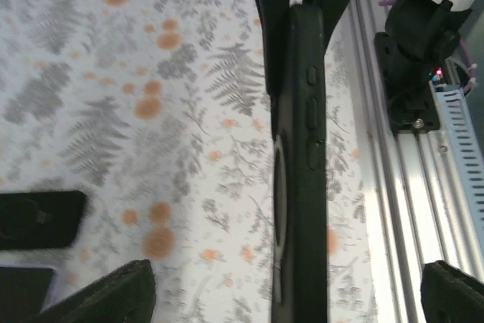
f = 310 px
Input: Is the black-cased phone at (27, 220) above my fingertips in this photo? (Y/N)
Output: Y.
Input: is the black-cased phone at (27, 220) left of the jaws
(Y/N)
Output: Y.
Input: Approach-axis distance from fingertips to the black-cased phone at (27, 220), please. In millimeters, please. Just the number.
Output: 250
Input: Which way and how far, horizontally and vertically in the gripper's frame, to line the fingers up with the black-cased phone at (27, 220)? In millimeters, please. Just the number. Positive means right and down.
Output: (-332, 158)
